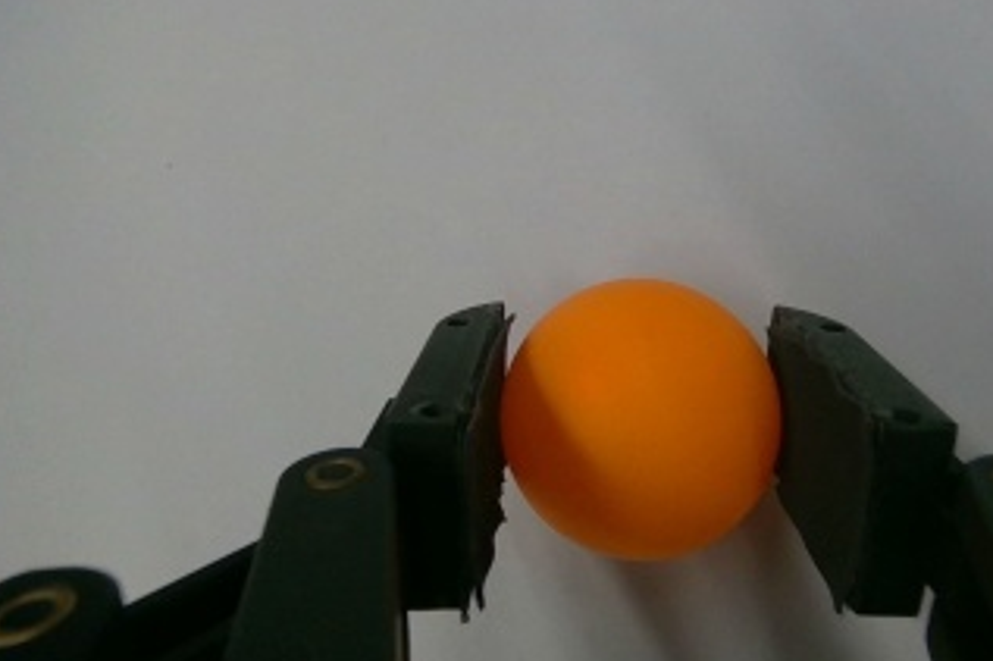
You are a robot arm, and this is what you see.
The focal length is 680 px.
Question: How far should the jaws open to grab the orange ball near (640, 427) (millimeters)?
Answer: Looks like 34 millimeters.

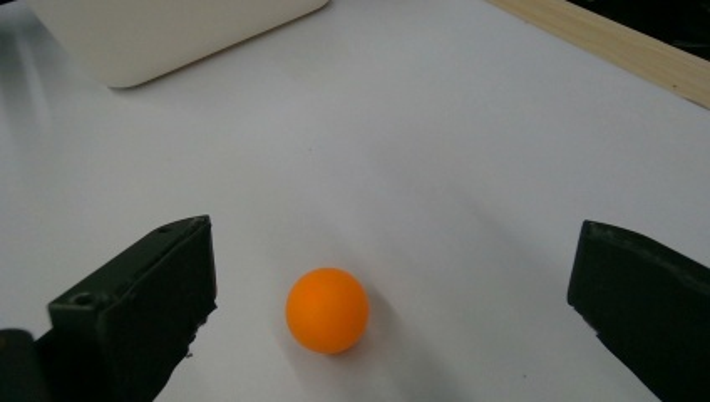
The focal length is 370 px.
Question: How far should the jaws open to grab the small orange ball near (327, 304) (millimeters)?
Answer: Looks like 38 millimeters.

